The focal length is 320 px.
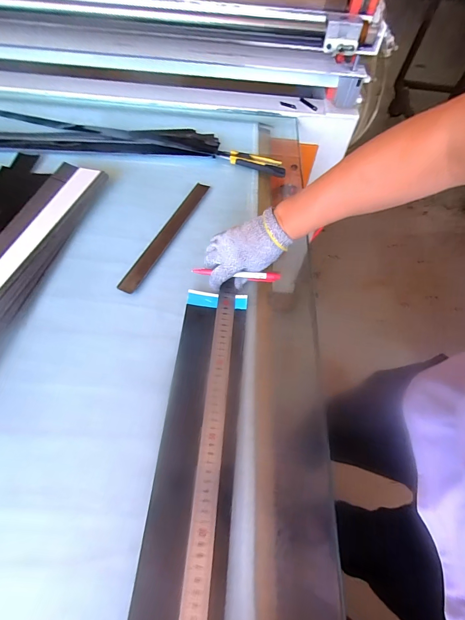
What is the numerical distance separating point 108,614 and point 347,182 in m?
0.53

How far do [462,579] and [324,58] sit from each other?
3.095 ft

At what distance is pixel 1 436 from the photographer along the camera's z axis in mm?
406

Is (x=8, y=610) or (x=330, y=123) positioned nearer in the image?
(x=8, y=610)

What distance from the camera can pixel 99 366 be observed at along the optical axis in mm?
457

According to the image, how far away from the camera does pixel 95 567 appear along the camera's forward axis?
1.131 feet

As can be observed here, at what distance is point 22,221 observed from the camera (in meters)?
0.57

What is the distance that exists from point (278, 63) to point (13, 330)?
2.654 ft

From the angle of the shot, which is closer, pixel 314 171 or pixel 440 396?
pixel 440 396

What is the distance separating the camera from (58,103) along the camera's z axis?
86.7 cm

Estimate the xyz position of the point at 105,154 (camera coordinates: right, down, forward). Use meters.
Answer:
(-0.279, -0.341, 0.695)

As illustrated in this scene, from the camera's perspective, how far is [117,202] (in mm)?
628

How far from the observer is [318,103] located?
880 mm

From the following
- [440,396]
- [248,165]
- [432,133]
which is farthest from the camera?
[248,165]

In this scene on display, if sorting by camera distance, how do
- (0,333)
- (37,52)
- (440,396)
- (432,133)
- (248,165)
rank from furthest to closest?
(37,52)
(248,165)
(0,333)
(440,396)
(432,133)

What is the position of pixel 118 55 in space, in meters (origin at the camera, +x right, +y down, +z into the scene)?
(-0.271, -0.606, 0.756)

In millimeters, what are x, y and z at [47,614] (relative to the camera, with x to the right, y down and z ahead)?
(-189, 312, 324)

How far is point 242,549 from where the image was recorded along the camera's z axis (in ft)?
1.17

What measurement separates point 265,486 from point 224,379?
0.462 ft

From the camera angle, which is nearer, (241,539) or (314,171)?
(241,539)

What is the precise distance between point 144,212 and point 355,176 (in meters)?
0.42

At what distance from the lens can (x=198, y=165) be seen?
27.30 inches

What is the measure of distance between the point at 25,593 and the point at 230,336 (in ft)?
1.19
